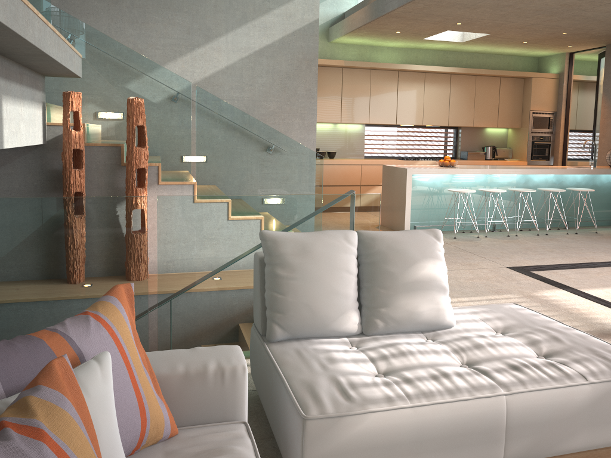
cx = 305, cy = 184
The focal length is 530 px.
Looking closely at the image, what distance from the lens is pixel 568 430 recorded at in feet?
6.70

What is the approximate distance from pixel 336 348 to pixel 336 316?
0.49 ft

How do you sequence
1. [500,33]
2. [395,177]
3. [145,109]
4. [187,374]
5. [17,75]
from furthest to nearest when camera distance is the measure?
1. [500,33]
2. [395,177]
3. [145,109]
4. [17,75]
5. [187,374]

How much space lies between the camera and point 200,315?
9.90 ft

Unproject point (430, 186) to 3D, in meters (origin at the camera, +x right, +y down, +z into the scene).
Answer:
(1.75, 0.02, 7.39)

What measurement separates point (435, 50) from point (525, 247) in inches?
187

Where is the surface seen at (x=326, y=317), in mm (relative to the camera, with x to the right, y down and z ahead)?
(94, 606, 2407)

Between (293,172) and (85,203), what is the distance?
2704 millimetres

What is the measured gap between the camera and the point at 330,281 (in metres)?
2.43

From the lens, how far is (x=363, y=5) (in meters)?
8.55

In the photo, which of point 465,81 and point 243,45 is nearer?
point 243,45

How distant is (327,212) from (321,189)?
2217 millimetres

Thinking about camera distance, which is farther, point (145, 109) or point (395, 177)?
point (395, 177)

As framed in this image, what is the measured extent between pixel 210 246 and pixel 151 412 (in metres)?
1.52

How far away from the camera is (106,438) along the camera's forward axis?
1.22 meters

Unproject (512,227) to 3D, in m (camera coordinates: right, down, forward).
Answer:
(3.08, 0.63, 7.82)

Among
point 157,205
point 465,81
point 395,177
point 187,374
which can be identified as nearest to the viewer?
point 187,374

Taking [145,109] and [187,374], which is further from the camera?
[145,109]

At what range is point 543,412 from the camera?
6.57ft

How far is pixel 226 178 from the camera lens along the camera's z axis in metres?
5.11

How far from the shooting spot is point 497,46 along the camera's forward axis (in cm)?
939

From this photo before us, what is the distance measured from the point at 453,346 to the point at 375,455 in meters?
0.73

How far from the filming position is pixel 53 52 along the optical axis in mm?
3339
